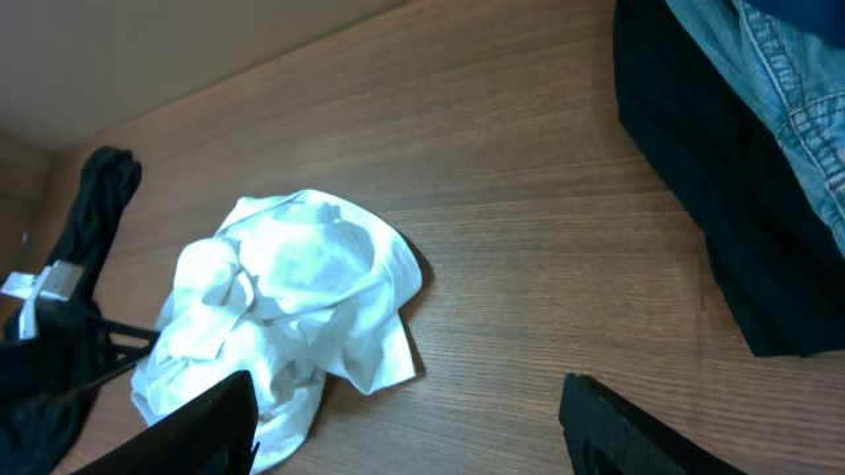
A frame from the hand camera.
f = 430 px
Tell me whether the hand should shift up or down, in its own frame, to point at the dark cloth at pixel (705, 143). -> up
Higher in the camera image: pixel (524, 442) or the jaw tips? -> the jaw tips
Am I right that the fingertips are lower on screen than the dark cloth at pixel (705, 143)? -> yes
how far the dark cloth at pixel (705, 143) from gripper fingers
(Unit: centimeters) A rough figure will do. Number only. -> 23
